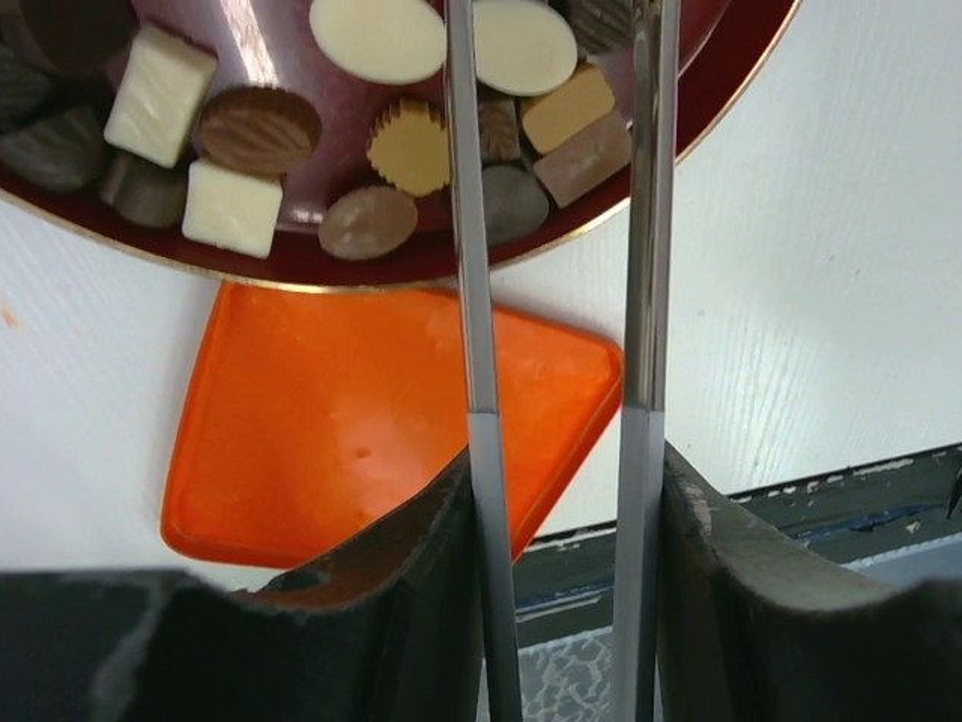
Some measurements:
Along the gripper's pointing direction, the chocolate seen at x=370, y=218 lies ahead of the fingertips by 10 centimetres.
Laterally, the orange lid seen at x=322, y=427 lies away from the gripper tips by 12 centimetres left.
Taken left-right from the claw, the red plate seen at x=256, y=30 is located 10 centimetres left.
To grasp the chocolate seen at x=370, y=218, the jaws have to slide left.
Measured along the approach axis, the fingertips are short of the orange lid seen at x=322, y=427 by 9 centimetres.
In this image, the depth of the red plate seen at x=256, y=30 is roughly 20 centimetres.
